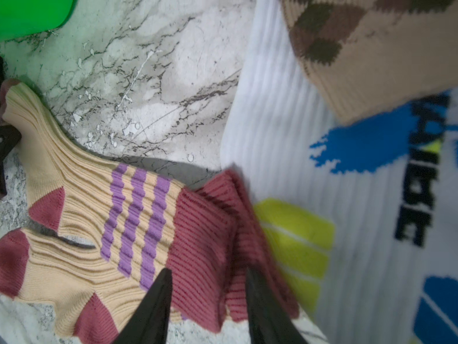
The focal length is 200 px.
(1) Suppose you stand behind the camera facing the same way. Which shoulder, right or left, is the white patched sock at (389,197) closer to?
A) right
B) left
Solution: A
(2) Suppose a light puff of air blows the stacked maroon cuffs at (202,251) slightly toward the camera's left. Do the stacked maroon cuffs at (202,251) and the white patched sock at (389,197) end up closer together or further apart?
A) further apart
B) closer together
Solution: A
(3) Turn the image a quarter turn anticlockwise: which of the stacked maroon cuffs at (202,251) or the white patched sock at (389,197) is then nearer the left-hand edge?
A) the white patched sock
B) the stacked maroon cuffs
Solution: A
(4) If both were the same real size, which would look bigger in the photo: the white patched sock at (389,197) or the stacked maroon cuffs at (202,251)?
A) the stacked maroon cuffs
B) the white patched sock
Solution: B
